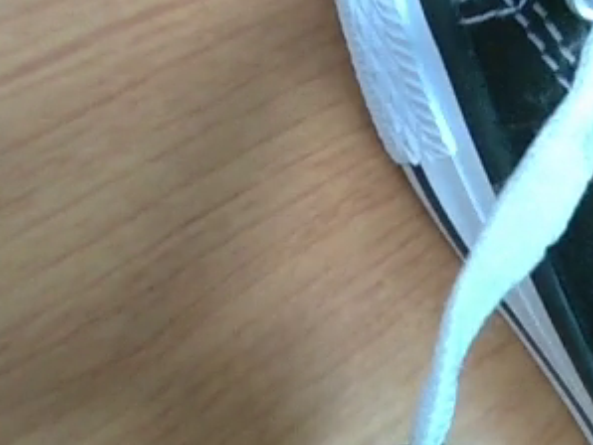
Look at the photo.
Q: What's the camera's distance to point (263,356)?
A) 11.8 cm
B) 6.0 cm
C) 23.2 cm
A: A
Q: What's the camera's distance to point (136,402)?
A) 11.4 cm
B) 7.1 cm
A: A
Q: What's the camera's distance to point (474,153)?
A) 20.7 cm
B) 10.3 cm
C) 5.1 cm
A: B
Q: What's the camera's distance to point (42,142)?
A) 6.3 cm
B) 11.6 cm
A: B
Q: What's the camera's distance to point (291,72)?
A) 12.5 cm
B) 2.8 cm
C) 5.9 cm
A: A
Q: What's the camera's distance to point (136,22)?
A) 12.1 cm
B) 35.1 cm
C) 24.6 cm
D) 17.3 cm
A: A
